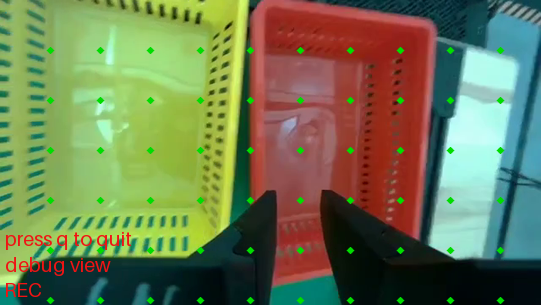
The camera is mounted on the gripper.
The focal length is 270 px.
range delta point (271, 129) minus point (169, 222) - 30 mm.
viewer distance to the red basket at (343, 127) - 226 mm.
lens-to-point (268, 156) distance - 208 mm.
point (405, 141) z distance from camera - 197 mm.
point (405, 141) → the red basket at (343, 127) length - 49 mm.
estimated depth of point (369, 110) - 223 mm.
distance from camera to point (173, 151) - 186 mm.
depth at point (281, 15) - 145 mm.
